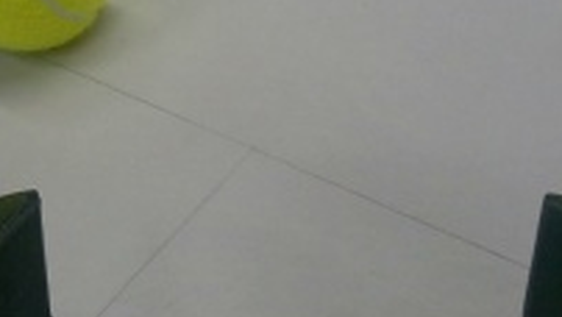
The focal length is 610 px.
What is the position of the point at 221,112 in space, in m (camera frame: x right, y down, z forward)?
(-0.021, -0.015, 0.205)

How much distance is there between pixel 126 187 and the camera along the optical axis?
185 mm

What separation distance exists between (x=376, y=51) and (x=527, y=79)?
1.96 inches

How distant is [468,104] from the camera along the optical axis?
0.650 ft

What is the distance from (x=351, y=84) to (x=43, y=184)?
10.7 cm

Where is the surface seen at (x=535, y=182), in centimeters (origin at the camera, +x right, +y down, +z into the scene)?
(7.0, 0.7, 17.5)

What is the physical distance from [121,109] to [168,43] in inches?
1.54

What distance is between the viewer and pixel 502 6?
0.231 m

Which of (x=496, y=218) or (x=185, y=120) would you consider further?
(x=185, y=120)

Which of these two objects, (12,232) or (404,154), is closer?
(12,232)

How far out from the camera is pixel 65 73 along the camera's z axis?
22.7 cm

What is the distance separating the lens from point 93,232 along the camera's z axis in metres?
0.174

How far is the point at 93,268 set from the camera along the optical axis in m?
0.165

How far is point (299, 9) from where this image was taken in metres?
0.242

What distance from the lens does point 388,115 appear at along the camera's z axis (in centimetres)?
19.8

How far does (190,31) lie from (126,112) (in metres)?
0.048

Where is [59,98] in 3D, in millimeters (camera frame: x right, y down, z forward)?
(-82, -22, 218)

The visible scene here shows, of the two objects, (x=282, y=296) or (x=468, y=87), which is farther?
(x=468, y=87)

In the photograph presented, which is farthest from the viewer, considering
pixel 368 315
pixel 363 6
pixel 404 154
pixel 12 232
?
pixel 363 6

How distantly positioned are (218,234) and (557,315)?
0.319 feet

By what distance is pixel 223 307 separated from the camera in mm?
154

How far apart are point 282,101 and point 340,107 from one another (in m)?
0.020

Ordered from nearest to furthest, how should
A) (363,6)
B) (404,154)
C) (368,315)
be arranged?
(368,315)
(404,154)
(363,6)
